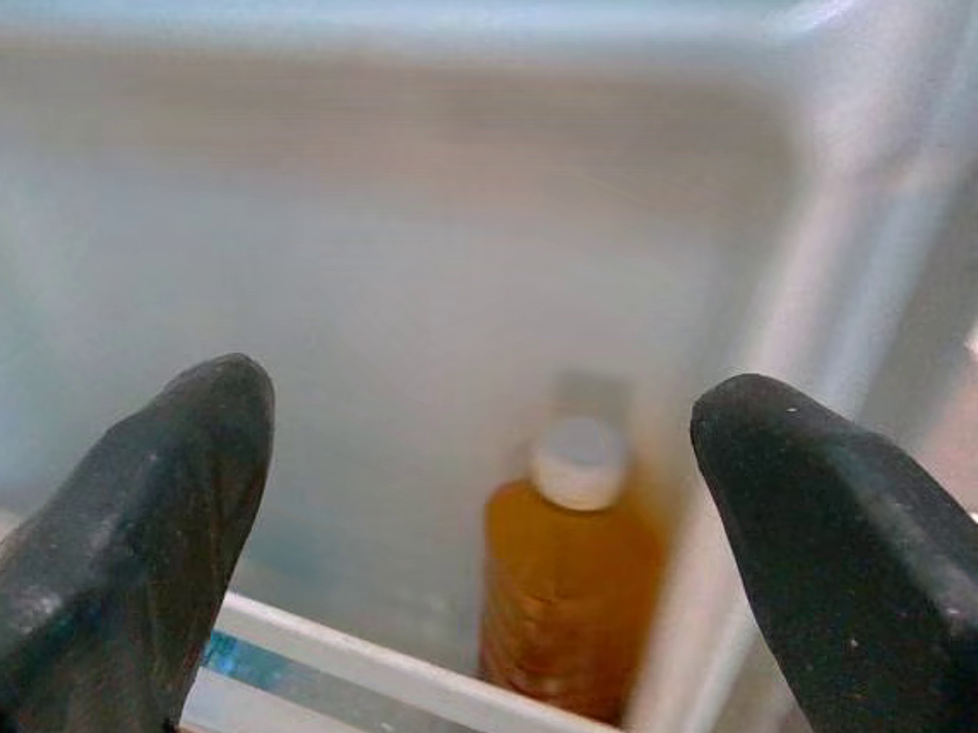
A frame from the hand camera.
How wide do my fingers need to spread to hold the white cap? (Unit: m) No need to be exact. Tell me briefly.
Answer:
Edge to edge, the white cap spans 0.03 metres.
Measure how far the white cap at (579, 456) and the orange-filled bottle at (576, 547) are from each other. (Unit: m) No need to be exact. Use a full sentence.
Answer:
Between the white cap at (579, 456) and the orange-filled bottle at (576, 547), the distance is 0.03 metres.
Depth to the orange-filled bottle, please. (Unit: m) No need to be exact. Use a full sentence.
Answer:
Judging by eye, the orange-filled bottle is 0.23 metres from the camera.
